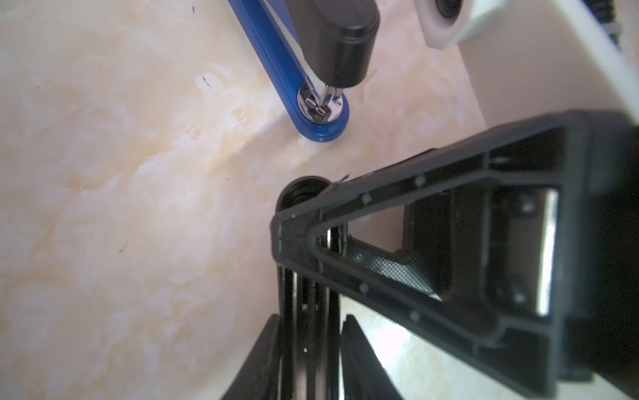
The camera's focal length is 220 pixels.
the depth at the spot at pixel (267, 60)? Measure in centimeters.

14.1 cm

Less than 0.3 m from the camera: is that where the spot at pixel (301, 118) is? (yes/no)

yes

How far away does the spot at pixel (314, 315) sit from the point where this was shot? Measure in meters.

0.086 m

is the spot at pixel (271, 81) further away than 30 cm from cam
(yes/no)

no

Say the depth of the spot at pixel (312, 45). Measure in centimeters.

9.4 cm

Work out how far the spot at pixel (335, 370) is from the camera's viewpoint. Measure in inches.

3.3 in

